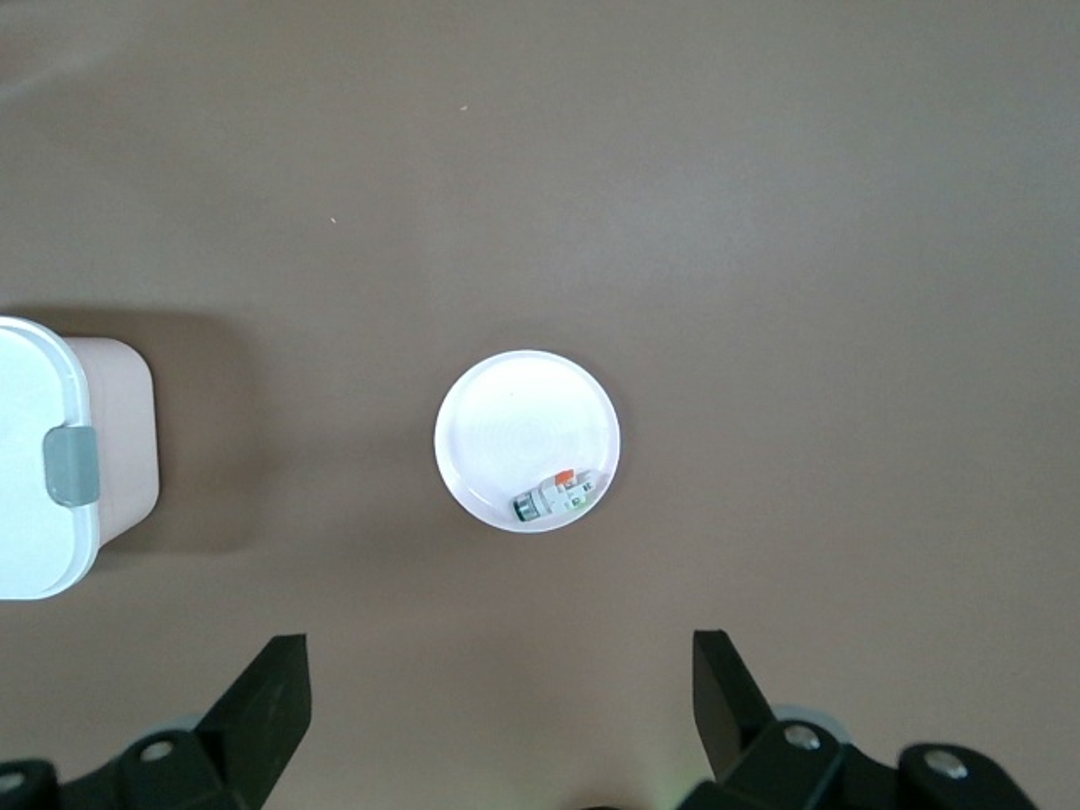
What's the minimum gripper opening that fits around the pink plate? -> 0.186 meters
How far from the camera would you say the white box is? -> It's about 0.533 meters away.
What distance is the pink plate from the camera at? -> About 0.666 meters.
